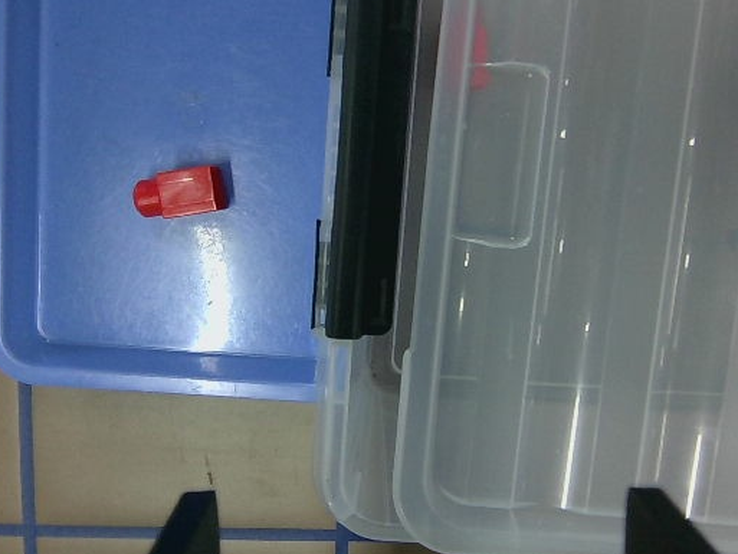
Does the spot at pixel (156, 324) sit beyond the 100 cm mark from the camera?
No.
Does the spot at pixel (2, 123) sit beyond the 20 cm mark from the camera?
Yes.
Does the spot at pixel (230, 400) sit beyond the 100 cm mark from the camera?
No.
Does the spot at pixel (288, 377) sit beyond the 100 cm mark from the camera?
No.
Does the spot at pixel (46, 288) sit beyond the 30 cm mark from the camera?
Yes.
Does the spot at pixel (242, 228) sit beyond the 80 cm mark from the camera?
No.
